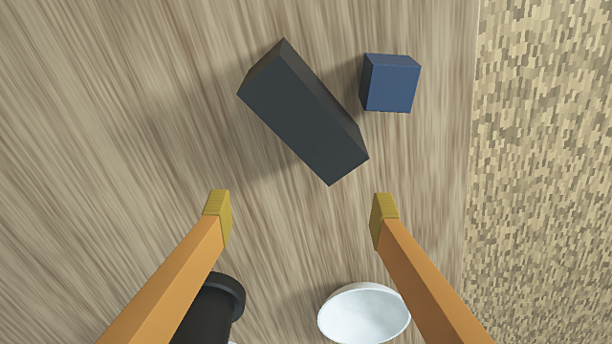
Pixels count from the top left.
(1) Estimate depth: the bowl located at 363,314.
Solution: That's 46.2 centimetres.
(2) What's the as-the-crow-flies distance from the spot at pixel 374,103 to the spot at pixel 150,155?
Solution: About 22.2 centimetres.
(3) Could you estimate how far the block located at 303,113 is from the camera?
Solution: The depth is 24.3 centimetres.
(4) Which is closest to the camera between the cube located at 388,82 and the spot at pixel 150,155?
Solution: It's the cube located at 388,82.
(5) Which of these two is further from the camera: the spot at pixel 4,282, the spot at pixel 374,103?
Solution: The spot at pixel 4,282 is more distant.
